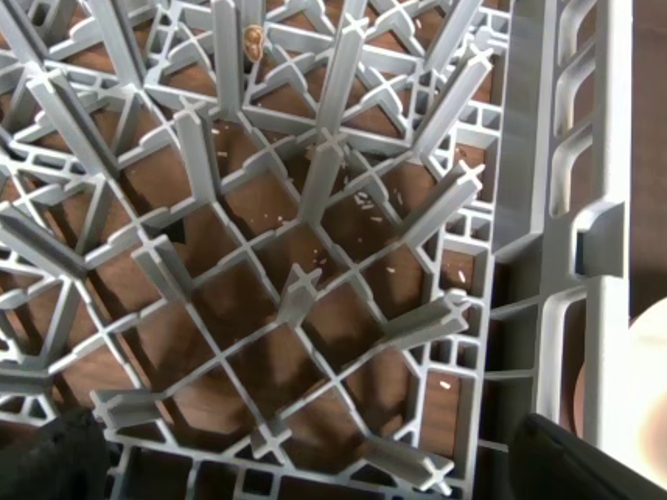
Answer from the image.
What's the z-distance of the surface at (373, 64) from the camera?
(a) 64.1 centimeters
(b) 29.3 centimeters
(b)
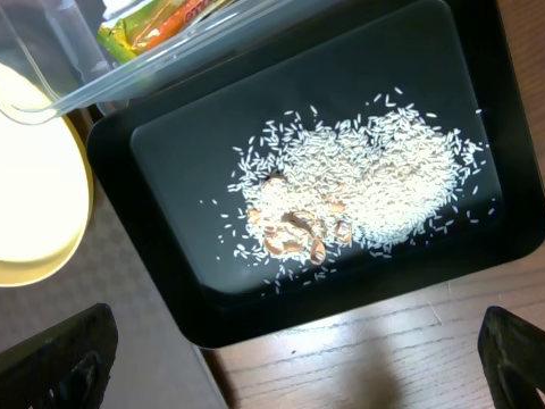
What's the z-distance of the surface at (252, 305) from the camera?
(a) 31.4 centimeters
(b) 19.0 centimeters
(a)
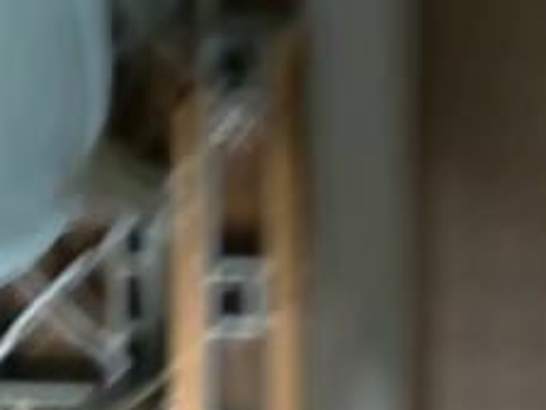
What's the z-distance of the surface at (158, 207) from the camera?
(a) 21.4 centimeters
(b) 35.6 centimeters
(a)
